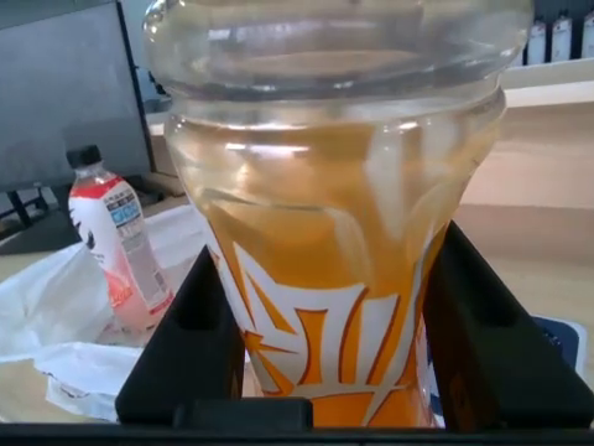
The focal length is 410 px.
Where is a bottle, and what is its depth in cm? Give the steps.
Location: (108, 218)
Opposite edges: (91, 250), (145, 230)
Span in the image = √((145 - 91)² + (250 - 230)²) = 58 px
Physical span ≈ 5.7 cm
Depth = focal length · physical span / span in the image = 410 · 5.7 / 58 = 40.3 cm
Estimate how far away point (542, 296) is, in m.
0.403
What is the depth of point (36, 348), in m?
0.396
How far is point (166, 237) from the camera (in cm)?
49.8
